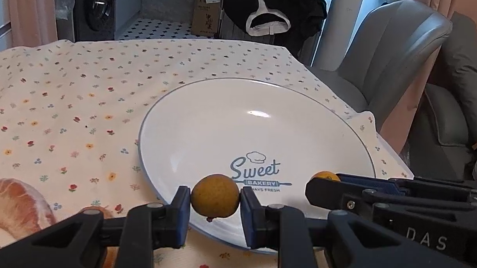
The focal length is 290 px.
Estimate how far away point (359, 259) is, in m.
0.061
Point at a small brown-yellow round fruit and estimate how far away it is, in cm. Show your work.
Pixel: (216, 192)
Opposite edges: (210, 175), (219, 217)
Apparent size = sqrt((219 - 210)^2 + (217 - 175)^2) = 43 px
Real size ≈ 2.2 cm
Distance = focal length * real size / apparent size = 290 * 2.2 / 43 = 14.8 cm
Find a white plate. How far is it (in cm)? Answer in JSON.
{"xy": [268, 136], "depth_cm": 29.6}
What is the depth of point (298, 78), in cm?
42.8
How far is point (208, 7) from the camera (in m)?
2.273
